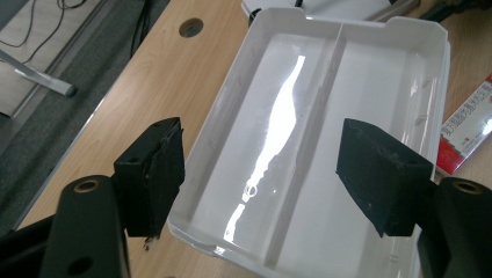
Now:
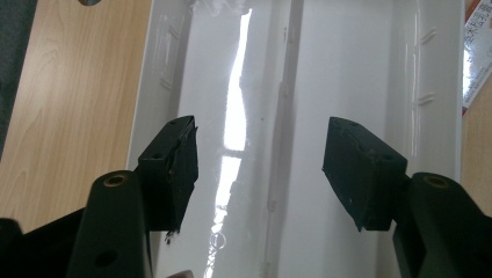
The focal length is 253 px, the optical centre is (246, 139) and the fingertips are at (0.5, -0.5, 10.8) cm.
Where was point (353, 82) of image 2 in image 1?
[370, 104]
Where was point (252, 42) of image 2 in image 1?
[305, 67]
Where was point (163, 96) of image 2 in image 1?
[236, 89]
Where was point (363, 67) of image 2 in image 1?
[379, 95]
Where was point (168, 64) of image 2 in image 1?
[246, 70]
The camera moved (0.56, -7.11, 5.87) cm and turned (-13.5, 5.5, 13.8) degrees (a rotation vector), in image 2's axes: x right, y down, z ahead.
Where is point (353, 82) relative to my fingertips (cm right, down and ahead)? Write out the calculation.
In image 1: (370, 104)
Lens distortion: small
Corrected for the turn = (370, 104) rotated by (13.5, -5.5, -13.8) degrees = (330, 16)
Disparity in y = 16 - 82 = -66 px
Pixels from centre = 16 - 139 = -123 px
Depth = (focal length × move down - pixels from centre × move ahead) / disparity = (253 × (-7.11) - (-123) × 5.87) / (-66) = (-1798.83 - (-722.01)) / (-66) = -1076.82 / (-66) = 16.3 cm
Right of the camera = (x - centre x) × depth / focal length = (353 - 246) × 16.3 / 253 = 6.9 cm
Down from the camera = (y - centre y) × depth / focal length = (82 - 139) × 16.3 / 253 = -3.7 cm
From the fingertips = (right, down, depth) - fingertips = (6.9, -3.7, 16.3) - (0.5, -0.5, 10.8) = (6.4, -3.2, 5.5) cm
Between the fingers? no
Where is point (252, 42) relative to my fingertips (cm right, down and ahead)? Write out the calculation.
In image 1: (305, 67)
Lens distortion: small
Corrected for the turn = (305, 67) rotated by (13.5, -5.5, -13.8) degrees = (257, -12)
Disparity in y = -12 - 42 = -54 px
Pixels from centre = -12 - 139 = -151 px
Depth = (focal length × move down - pixels from centre × move ahead) / disparity = (253 × (-7.11) - (-151) × 5.87) / (-54) = (-1798.83 - (-886.37)) / (-54) = -912.46 / (-54) = 16.9 cm
Right of the camera = (x - centre x) × depth / focal length = (252 - 246) × 16.9 / 253 = 0.4 cm
Down from the camera = (y - centre y) × depth / focal length = (42 - 139) × 16.9 / 253 = -6.5 cm
From the fingertips = (right, down, depth) - fingertips = (0.4, -6.5, 16.9) - (0.5, -0.5, 10.8) = (-0.1, -6.0, 6.1) cm
Between the fingers? no
